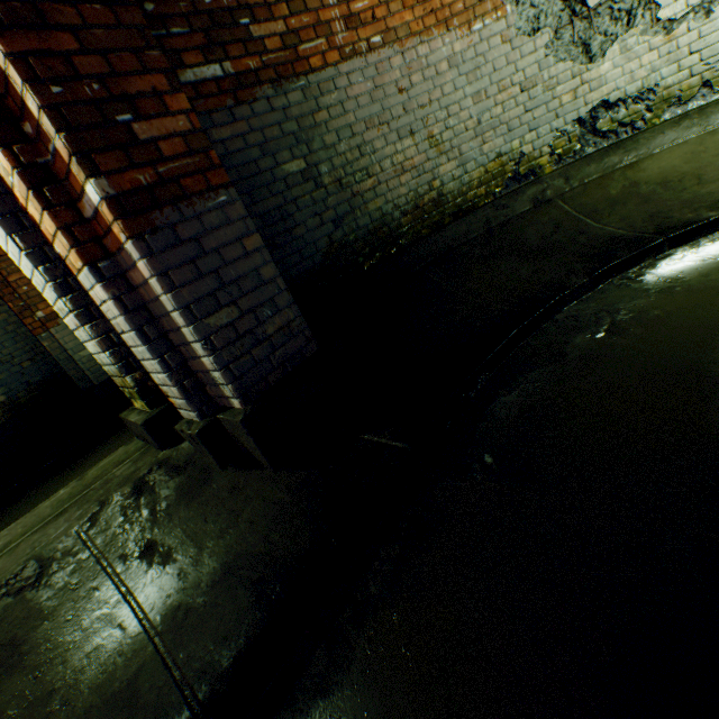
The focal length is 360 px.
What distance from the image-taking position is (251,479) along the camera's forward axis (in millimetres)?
2066

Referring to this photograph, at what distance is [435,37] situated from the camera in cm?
335

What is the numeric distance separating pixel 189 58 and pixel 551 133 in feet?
11.3

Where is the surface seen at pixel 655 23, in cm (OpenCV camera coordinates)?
(273, -311, 332)

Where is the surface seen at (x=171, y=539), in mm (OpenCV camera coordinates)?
(-960, 920, 1834)

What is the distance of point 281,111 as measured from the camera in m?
2.90

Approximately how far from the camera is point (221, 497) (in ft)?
6.55

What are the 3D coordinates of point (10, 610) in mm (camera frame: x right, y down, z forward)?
(-1584, 1140, 1633)

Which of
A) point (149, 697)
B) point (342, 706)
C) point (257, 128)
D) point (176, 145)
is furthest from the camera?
point (257, 128)

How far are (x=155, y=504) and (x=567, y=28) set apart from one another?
5.23m

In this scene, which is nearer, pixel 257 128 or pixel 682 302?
pixel 682 302

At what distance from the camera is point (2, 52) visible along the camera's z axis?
1406 mm

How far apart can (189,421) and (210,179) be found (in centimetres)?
143

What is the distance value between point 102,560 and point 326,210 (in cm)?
290

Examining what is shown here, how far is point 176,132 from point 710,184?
13.7ft

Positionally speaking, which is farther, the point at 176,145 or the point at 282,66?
the point at 282,66

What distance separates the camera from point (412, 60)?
3.34 meters

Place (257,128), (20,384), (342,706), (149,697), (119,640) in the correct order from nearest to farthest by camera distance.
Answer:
(342,706), (149,697), (119,640), (257,128), (20,384)

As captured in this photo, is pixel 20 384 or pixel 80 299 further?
pixel 20 384

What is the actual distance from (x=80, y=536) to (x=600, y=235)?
171 inches

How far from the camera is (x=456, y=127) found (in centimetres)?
364

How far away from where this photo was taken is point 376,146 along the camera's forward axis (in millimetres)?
3389

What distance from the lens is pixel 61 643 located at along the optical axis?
153cm
